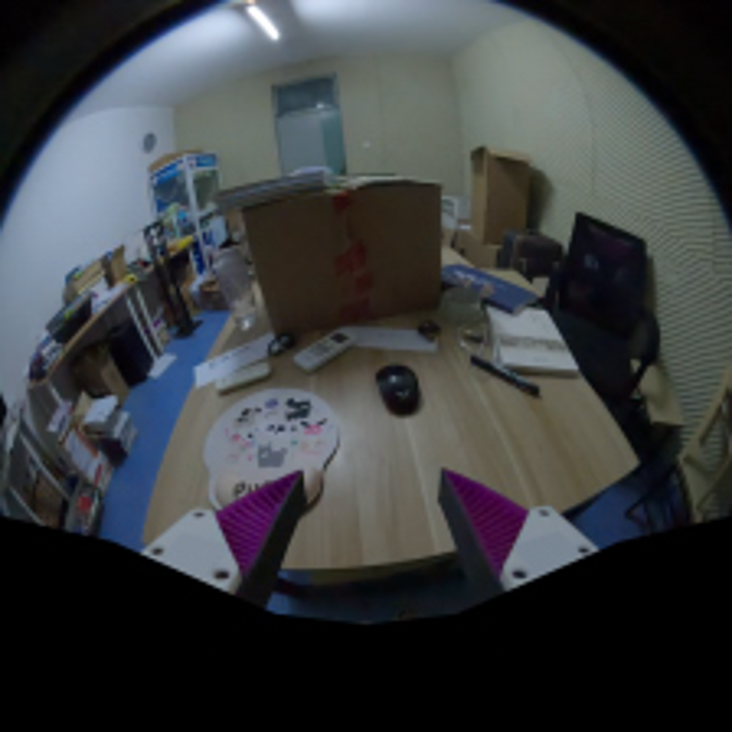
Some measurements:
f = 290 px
[request] At which pixel can you see a large cardboard box, and how far away, in inches? Answer absent if you can't see it.
[reply] [341, 246], 22 in
[request] If I'm looking through this camera, how far away is the wooden table @ [377, 475] in inches? Round it. Answer absent if you can't see it.
[reply] 14 in.
[request] How far from the camera would you say the round patterned mouse mat is in inches? Round it. Answer absent if you can't see it.
[reply] 17 in.
